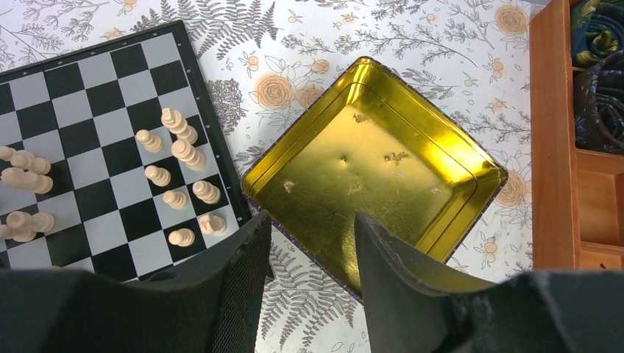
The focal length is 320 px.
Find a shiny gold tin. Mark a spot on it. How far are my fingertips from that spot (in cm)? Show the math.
Where the fingertips would meet: pixel (313, 219), depth ≈ 14.9 cm
Shiny gold tin: pixel (373, 154), depth ≈ 32.2 cm
Forward = object depth − fingertip depth = 32.2 − 14.9 = 17.3 cm
Right of the fingertips ≈ 6.0 cm
Down from the fingertips ≈ -4.4 cm
Straight-line distance = √(forward² + right² + down²) = √(17.3² + 6.0² + (-4.4)²) = 18.8 cm
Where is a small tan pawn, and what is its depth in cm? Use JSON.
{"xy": [180, 237], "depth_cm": 26.0}
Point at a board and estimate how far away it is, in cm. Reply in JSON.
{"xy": [90, 95], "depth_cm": 30.6}
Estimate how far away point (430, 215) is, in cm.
31.3
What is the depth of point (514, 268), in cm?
31.0
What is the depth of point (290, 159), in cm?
31.5
